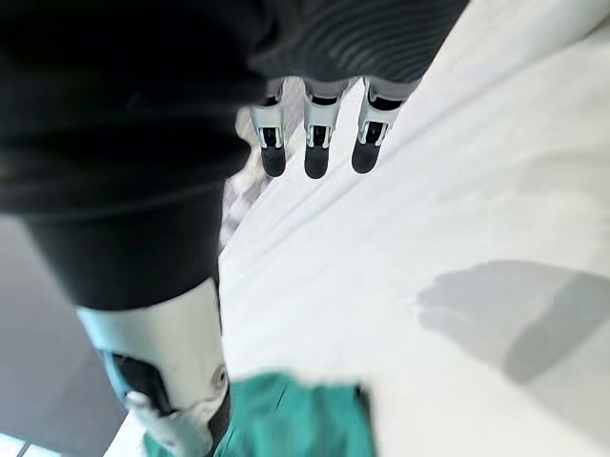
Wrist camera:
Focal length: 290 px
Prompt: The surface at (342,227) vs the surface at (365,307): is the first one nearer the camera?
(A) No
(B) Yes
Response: (A) No

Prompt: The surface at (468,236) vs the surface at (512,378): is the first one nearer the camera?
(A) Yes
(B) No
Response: (B) No

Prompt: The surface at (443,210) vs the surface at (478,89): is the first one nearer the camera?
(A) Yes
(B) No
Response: (A) Yes

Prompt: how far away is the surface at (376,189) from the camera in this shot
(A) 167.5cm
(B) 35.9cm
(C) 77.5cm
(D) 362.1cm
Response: (B) 35.9cm

